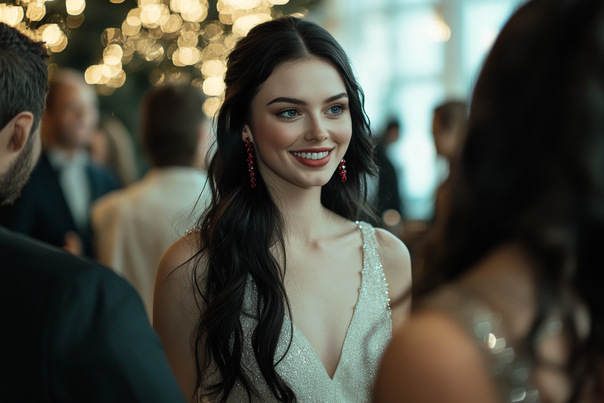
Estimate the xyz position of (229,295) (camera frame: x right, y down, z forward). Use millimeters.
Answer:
(-218, 283, 1725)

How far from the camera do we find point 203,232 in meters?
1.85

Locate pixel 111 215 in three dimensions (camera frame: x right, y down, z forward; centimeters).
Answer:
(-93, 7, 278)

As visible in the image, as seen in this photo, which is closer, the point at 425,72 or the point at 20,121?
the point at 20,121

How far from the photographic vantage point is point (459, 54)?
8219 mm

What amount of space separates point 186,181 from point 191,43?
289 centimetres

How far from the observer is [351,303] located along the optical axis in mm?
1849

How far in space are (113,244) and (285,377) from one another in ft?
4.62

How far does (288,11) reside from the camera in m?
5.46

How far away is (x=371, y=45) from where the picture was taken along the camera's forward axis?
9031 millimetres

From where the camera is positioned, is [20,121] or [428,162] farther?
[428,162]

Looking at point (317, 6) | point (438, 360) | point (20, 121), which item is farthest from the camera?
point (317, 6)

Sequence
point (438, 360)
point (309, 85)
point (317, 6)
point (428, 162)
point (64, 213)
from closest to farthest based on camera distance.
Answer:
point (438, 360)
point (309, 85)
point (64, 213)
point (317, 6)
point (428, 162)

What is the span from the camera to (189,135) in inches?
110

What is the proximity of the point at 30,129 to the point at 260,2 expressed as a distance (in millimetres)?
4656

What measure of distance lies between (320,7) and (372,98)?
6.13 ft

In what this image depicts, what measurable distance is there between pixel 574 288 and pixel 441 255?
0.63 feet

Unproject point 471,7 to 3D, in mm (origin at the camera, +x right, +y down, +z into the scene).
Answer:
(2404, -2749, 8109)

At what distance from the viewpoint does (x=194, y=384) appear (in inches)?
69.1

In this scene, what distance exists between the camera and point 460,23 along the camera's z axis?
816 centimetres

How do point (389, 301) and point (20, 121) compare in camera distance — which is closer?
point (20, 121)

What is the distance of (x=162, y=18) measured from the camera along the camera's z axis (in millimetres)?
5055

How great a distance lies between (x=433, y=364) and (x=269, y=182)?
3.85 feet
